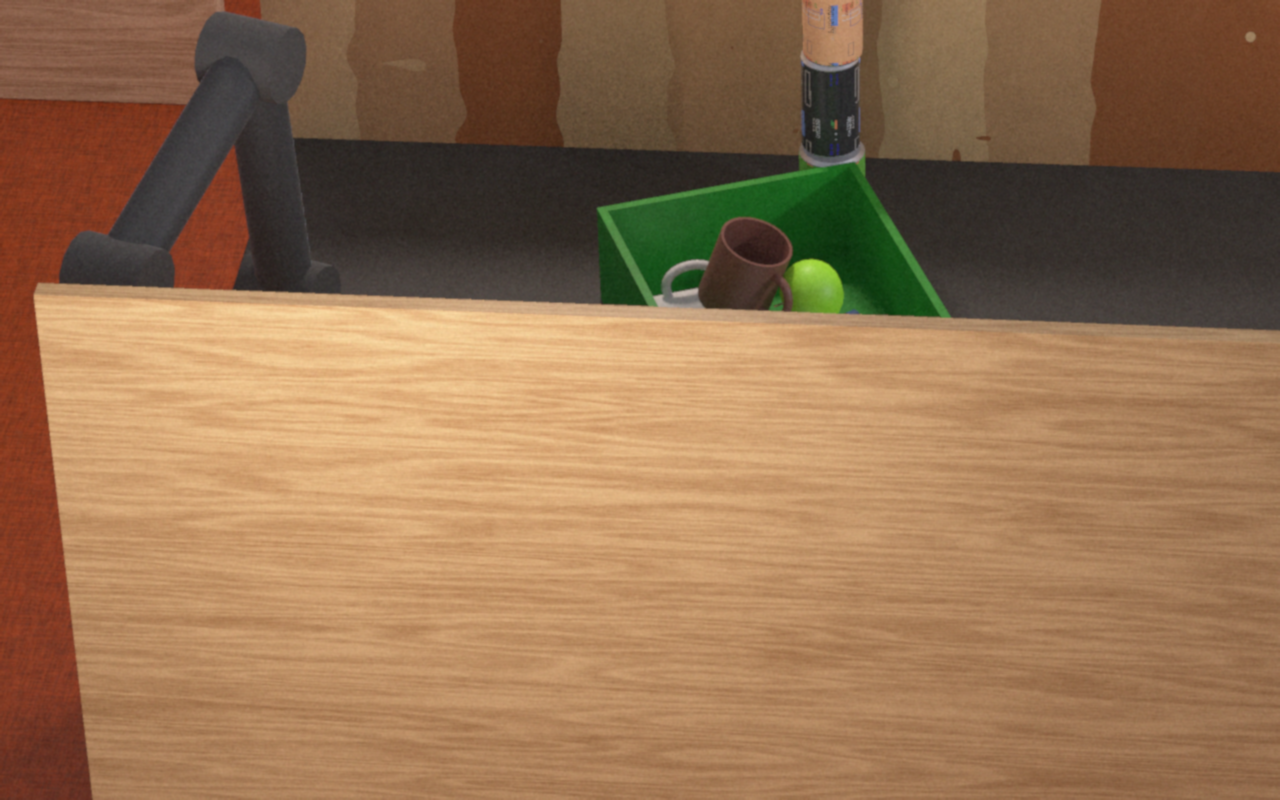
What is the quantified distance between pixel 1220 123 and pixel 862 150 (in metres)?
0.43

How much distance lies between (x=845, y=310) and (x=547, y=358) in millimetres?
939

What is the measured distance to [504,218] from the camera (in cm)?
578.2

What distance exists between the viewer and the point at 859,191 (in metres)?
5.61

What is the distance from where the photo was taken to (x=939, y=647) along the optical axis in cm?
486.6

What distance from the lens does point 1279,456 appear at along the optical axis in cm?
469.3

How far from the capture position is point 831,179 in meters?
5.63

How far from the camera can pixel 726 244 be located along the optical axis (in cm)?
540.4

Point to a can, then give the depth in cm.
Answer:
(830, 109), 562.0 cm

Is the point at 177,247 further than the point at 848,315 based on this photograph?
Yes

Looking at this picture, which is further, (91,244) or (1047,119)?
(1047,119)

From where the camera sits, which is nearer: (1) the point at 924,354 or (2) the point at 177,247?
(1) the point at 924,354

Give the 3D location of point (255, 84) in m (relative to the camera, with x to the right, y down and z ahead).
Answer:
(-0.387, -0.317, 5.072)

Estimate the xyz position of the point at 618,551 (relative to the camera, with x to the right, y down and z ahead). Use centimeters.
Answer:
(-2.1, 14.6, 484.2)

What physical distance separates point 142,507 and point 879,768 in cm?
76.7

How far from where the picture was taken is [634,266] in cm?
547.6

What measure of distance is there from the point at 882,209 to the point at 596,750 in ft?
2.80

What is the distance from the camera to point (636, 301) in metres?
5.47
